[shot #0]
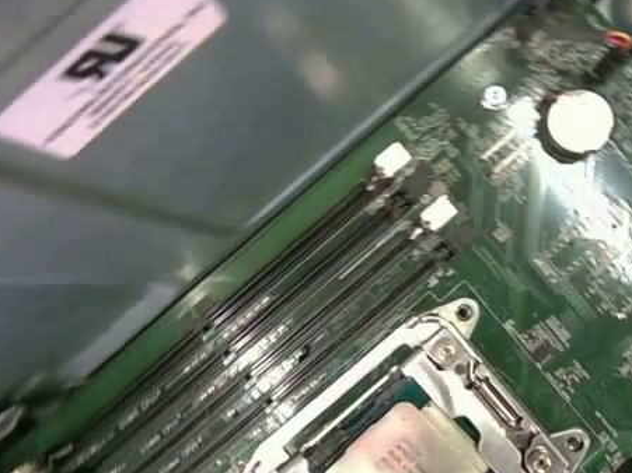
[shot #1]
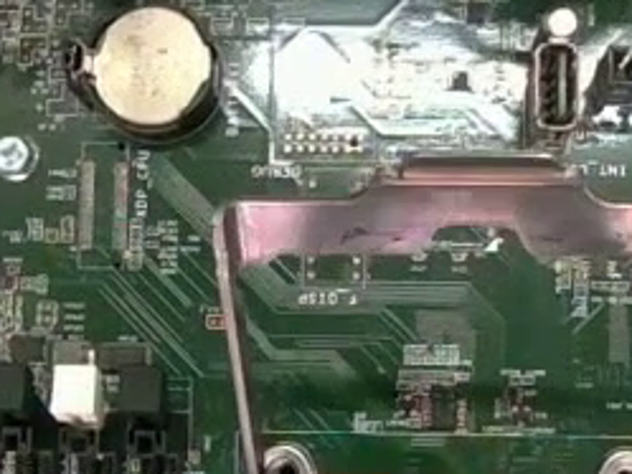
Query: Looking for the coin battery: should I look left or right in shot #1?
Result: left
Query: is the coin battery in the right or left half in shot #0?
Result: right
